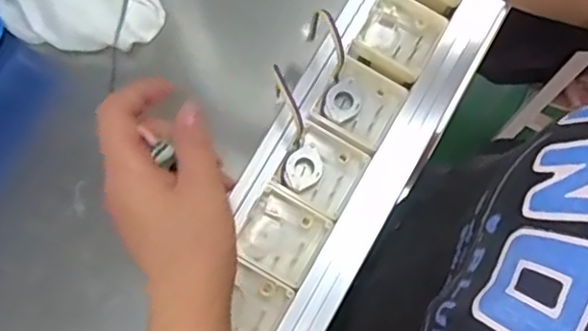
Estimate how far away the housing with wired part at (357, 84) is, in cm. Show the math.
Edges: (330, 26), (371, 153)
Real size ≈ 9.0 cm
Apparent size = √((371 - 330)² + (153 - 26)²) = 133 px
Focal length ≈ 620 px
Distance = focal length × real size / apparent size = 620 × 9.0 / 133 = 42.0 cm
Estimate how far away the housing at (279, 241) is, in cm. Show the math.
Edges: (303, 203), (264, 270)
Real size ≈ 5.2 cm
Apparent size = √((303 - 264)² + (270 - 203)²) = 78 px
Distance = focal length × real size / apparent size = 620 × 5.2 / 78 = 41.3 cm
